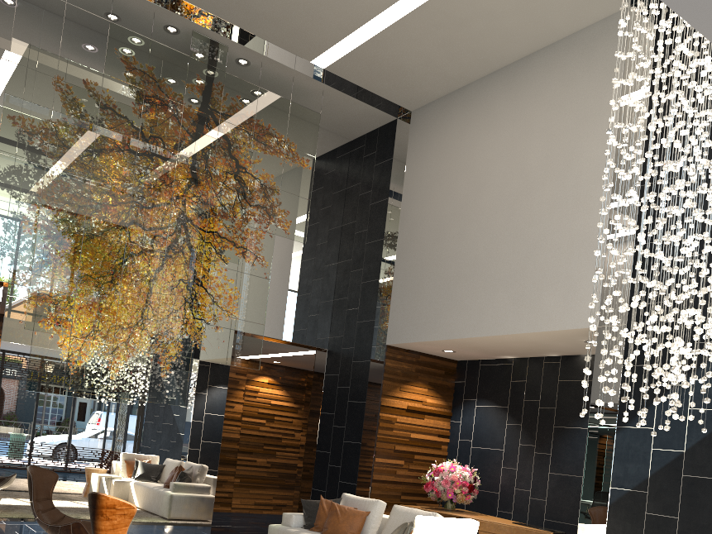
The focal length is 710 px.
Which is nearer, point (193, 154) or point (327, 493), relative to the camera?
point (193, 154)

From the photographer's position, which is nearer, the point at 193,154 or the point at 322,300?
the point at 193,154

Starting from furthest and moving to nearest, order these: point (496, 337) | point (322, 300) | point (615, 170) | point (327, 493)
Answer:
point (322, 300), point (327, 493), point (496, 337), point (615, 170)

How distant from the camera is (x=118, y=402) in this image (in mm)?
8523

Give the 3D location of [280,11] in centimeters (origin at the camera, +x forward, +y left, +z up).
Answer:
(837, 81, 265)

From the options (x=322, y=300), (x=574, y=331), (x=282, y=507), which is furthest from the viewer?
(x=282, y=507)

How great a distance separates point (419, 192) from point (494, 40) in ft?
6.52

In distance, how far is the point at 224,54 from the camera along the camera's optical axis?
9.08 meters

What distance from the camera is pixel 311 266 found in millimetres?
10496

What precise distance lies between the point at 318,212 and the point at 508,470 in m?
4.56

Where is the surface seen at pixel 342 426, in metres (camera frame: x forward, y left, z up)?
(9.71, 0.18, -2.20)

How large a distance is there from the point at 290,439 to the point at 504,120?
23.8 ft

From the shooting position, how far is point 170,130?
27.9 feet

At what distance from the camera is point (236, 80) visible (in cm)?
912

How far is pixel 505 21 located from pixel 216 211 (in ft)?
12.2

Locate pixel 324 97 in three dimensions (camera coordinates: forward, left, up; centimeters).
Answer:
(1008, 42, 216)

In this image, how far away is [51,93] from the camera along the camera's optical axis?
25.6ft

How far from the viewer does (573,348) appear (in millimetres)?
8100

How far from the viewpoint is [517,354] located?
8.94m

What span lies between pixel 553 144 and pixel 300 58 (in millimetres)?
3231

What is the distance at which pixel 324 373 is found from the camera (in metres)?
10.4

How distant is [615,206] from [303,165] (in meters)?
4.04

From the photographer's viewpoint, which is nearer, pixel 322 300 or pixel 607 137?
pixel 607 137
